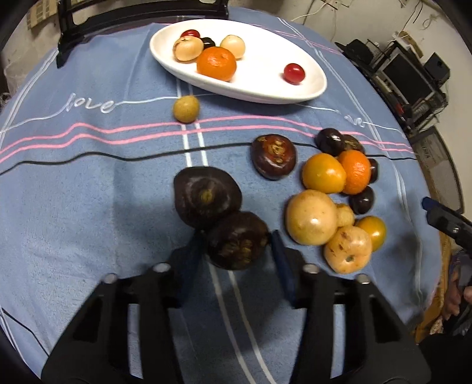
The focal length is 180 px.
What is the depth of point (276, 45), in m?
0.250
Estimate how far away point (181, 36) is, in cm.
18.6
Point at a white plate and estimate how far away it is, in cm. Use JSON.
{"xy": [258, 81], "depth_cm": 20.3}
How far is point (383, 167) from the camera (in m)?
0.214
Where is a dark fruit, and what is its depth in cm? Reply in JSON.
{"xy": [238, 239], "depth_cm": 10.2}
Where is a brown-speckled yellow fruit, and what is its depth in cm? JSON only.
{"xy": [185, 110], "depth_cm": 14.3}
